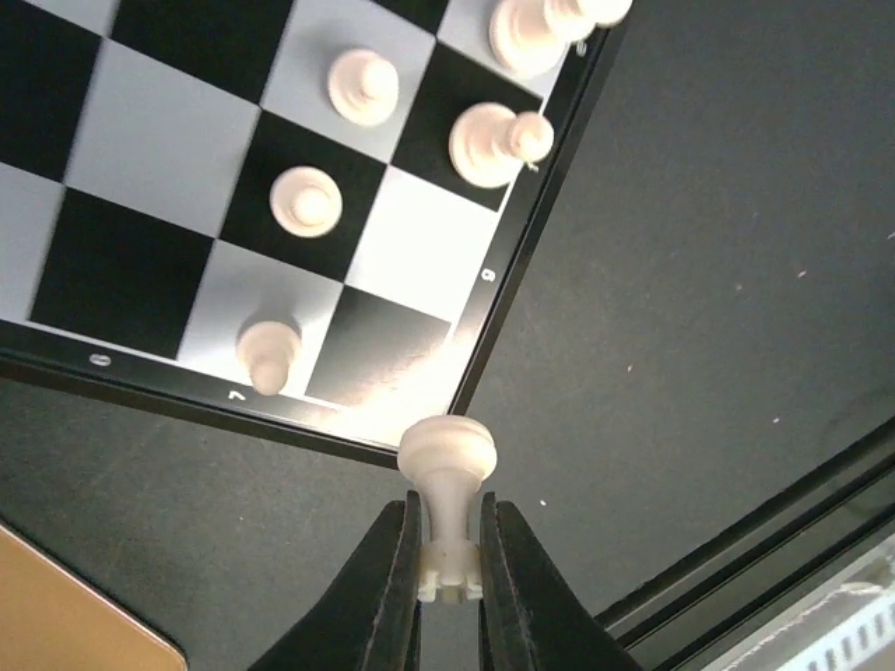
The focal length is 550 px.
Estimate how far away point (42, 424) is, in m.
0.141
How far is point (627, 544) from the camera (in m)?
0.216
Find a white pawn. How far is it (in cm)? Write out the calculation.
Position in the image: (446, 469)
Edges: (447, 415), (447, 601)
Apparent size = 601 − 415 = 186 px
Real size ≈ 3.1 cm
Distance from the camera = focal length × real size / apparent size = 550 × 3.1 / 186 = 9.2 cm
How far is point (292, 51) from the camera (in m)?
0.122
